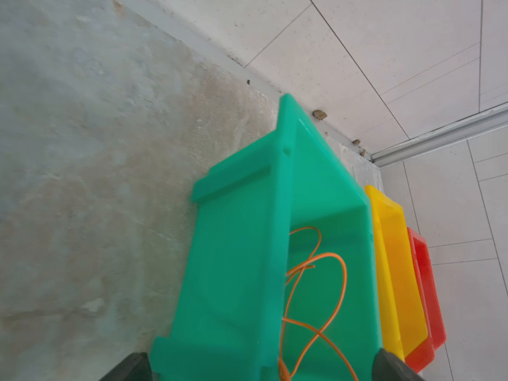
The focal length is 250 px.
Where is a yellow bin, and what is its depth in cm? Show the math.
Location: (402, 293)
Edges: (388, 197), (407, 355)
Apparent span = sqrt((407 - 388)^2 + (355 - 197)^2) = 159 px
Actual span ≈ 16.4 cm
Depth = focal length * actual span / apparent span = 250 * 16.4 / 159 = 25.8 cm
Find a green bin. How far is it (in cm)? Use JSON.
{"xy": [283, 186], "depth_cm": 11.5}
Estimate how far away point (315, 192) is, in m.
0.183
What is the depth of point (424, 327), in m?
0.269
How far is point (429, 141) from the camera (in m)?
0.527
